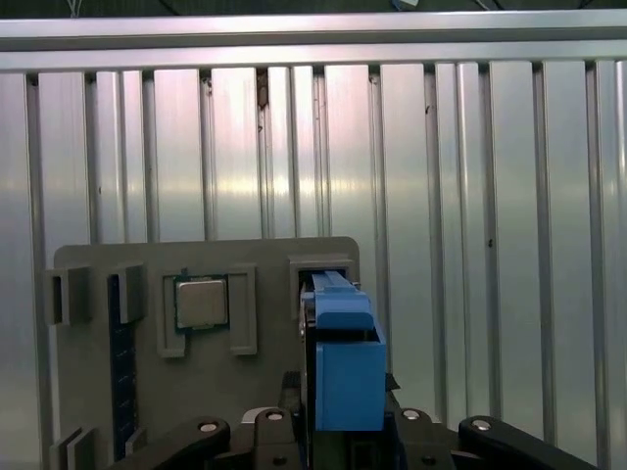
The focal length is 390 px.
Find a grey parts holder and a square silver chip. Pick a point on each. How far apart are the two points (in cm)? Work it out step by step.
Grey parts holder: pixel (217, 356), depth ≈ 26.4 cm
Square silver chip: pixel (201, 298), depth ≈ 25.5 cm
Offset across the image ≈ 4.2 cm
Depth offset = 26.4 - 25.5 = 0.9 cm
Total distance = √(offset across the image² + depth offset²) = √(4.2² + 0.9²) = 4.3 cm
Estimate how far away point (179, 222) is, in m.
0.272
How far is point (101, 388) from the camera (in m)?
0.262
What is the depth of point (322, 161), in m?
0.278
